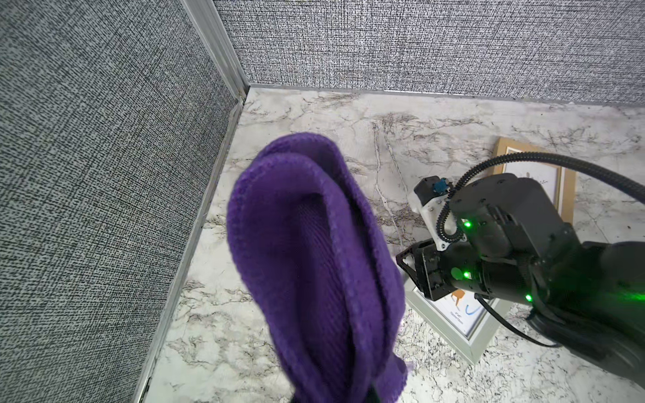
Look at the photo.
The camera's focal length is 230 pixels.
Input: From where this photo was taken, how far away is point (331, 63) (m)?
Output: 0.542
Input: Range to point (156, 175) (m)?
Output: 0.411
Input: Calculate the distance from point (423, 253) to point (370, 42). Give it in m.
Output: 0.441
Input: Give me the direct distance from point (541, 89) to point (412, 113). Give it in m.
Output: 0.284
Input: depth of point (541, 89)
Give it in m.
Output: 0.501
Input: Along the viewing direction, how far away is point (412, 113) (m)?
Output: 0.517
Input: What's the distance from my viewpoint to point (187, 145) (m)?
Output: 0.471
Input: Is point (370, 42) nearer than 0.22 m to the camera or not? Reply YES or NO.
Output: NO.
